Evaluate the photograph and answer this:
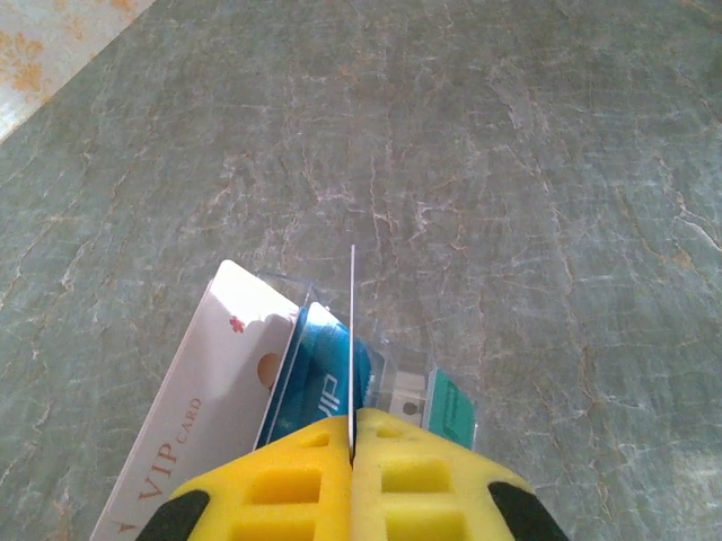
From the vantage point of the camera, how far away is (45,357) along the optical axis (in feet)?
0.87

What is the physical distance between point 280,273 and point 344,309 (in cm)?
5.1

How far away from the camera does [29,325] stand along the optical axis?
0.28 m

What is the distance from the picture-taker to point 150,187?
0.34 meters

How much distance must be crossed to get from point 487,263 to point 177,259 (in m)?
0.21

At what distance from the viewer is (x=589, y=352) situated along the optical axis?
246mm

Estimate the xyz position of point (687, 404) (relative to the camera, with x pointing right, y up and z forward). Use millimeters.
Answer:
(172, -69, 227)

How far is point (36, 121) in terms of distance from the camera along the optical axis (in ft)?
1.30

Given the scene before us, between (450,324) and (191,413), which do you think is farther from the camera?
(450,324)

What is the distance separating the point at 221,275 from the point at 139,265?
173mm

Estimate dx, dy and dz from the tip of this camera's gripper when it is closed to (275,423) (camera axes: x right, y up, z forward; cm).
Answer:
(-2.7, -1.5, 5.1)

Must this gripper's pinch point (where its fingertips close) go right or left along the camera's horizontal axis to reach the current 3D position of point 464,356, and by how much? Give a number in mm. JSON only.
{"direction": "right", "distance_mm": 60}

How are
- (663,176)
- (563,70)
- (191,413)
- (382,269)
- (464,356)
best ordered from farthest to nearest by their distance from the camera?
(563,70), (663,176), (382,269), (464,356), (191,413)

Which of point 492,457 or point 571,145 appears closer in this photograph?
point 492,457

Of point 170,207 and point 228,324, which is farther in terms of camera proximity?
point 170,207

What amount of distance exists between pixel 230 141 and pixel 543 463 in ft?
1.03

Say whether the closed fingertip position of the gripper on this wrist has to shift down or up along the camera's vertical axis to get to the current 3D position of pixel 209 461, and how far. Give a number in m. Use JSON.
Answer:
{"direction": "down", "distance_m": 0.024}

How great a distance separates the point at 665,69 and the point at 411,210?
0.883 ft

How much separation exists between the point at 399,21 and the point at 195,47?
208 mm

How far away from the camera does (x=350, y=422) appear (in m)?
0.08

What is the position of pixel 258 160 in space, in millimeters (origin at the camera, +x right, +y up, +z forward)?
(-76, 87, 348)

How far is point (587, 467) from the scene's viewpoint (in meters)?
0.21

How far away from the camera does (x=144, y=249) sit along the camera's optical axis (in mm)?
306

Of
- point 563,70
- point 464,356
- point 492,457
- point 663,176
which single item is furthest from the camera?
point 563,70

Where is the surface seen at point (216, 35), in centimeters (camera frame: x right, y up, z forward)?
(-14.4, 24.4, 45.5)

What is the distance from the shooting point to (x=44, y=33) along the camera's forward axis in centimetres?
40.1

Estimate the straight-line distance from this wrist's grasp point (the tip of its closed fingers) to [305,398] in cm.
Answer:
6.6
